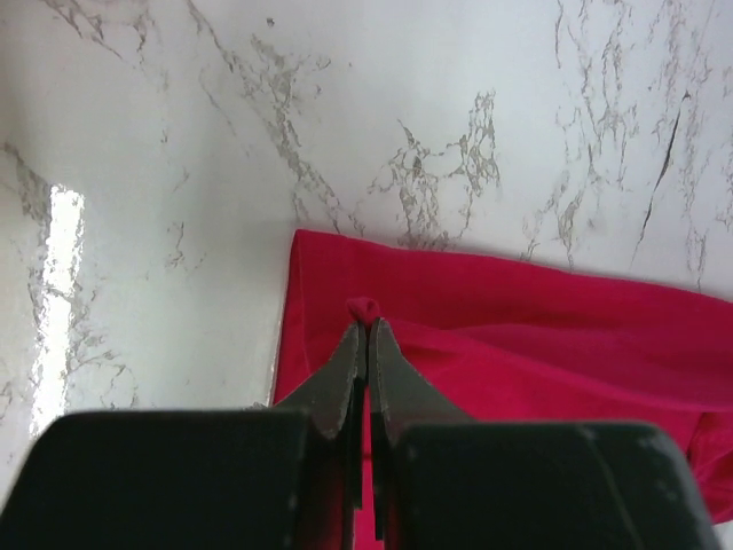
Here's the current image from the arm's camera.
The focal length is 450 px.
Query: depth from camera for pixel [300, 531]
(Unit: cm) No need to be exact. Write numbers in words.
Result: four centimetres
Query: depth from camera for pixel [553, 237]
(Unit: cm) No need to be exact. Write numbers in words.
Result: twenty-seven centimetres
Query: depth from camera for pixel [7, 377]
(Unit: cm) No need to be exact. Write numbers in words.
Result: seventeen centimetres
